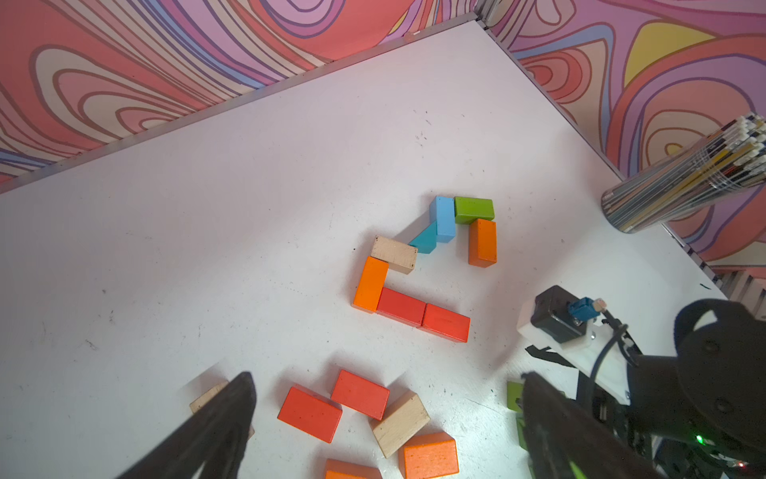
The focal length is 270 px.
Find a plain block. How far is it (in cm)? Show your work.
Position in the image: (357, 393)
Edges: (335, 384), (385, 405)
Apparent size = √((385 - 335)² + (405 - 384)²) = 54 px
True size ≈ 5.9 cm
Distance = focal length · true size / apparent size = 270 · 5.9 / 54 = 29.5 cm
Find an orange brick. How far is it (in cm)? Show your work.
Position in the image: (427, 453)
Edges: (399, 461), (456, 452)
Apparent size = √((456 - 399)² + (461 - 452)²) = 58 px
True size ≈ 6.2 cm
Distance = focal length · true size / apparent size = 270 · 6.2 / 58 = 28.9 cm
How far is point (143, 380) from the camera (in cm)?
27.9
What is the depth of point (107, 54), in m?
0.305
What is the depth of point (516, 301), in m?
0.389
